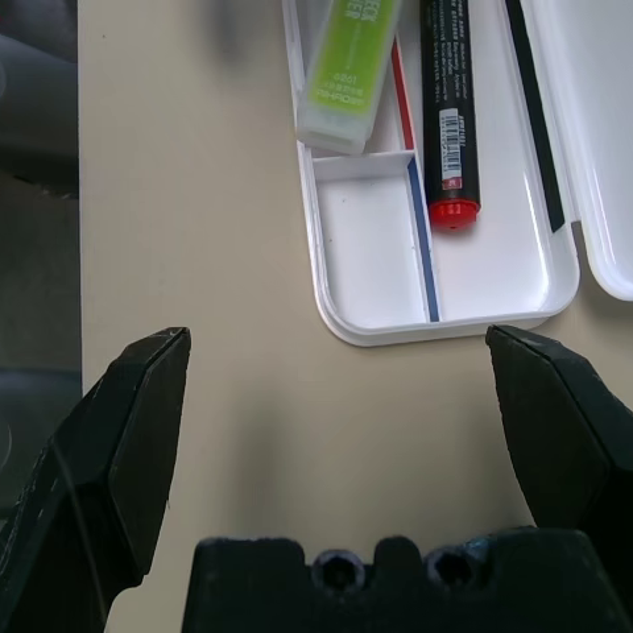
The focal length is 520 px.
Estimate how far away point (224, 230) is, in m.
0.188
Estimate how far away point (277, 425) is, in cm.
17.4
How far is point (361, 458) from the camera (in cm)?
17.3
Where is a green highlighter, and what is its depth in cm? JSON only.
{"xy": [340, 95], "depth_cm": 17.4}
